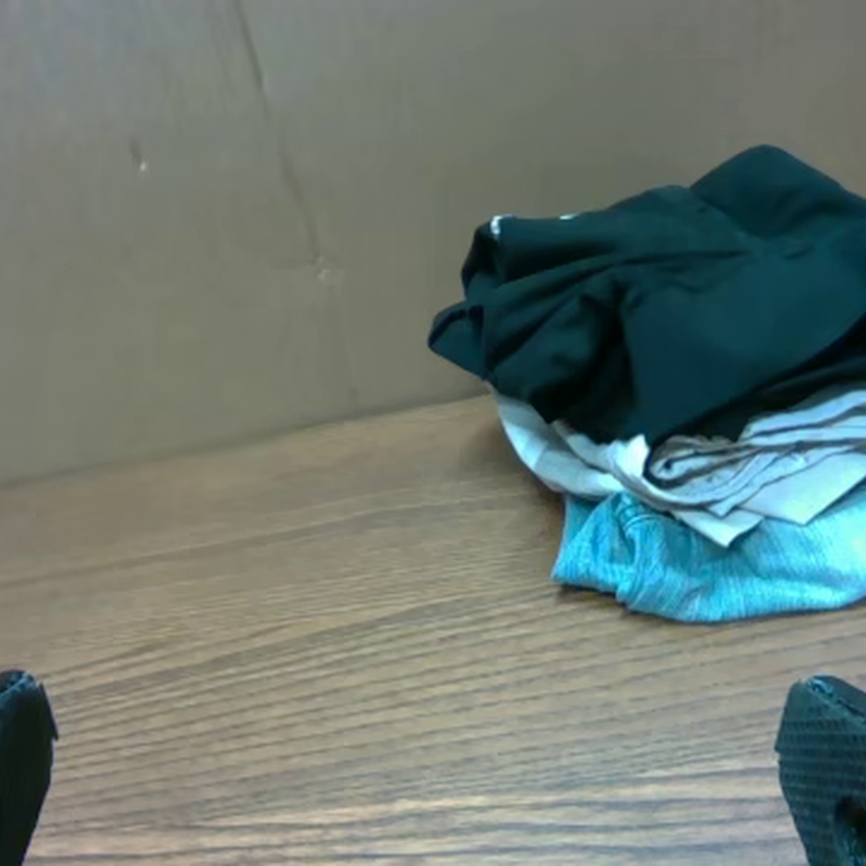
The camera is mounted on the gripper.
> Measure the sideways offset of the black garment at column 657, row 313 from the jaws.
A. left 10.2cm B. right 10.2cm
B
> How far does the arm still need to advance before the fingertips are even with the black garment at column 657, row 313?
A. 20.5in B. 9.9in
B
